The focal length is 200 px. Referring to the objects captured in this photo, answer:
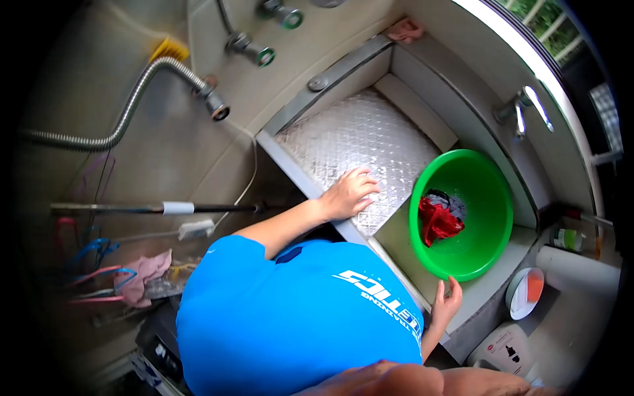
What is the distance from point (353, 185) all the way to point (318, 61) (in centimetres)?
32.0

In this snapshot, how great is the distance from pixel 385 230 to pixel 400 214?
0.075m

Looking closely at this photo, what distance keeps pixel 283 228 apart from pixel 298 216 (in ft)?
0.123

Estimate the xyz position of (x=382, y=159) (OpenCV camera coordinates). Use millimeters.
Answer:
(166, -120, 510)

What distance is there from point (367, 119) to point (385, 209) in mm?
272

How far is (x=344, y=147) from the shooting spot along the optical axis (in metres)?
0.506

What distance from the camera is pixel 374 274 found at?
273mm

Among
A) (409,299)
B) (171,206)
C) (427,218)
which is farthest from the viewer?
(427,218)

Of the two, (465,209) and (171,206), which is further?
(465,209)

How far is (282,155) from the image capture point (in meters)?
0.474

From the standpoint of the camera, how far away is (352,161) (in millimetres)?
496

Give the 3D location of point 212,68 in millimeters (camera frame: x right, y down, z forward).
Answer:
(-170, -217, 235)

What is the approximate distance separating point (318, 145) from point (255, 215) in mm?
431

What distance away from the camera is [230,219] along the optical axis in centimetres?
77.8

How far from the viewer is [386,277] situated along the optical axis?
282 millimetres

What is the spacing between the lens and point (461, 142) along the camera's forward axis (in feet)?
1.743

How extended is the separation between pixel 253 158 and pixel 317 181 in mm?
228

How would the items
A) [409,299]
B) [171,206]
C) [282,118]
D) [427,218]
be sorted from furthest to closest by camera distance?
[427,218] → [282,118] → [171,206] → [409,299]

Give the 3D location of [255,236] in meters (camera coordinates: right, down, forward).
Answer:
(-0.118, 0.058, 0.356)

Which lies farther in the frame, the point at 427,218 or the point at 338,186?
the point at 427,218

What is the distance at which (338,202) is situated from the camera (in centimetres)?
39.2

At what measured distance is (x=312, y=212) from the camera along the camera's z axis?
39.3cm
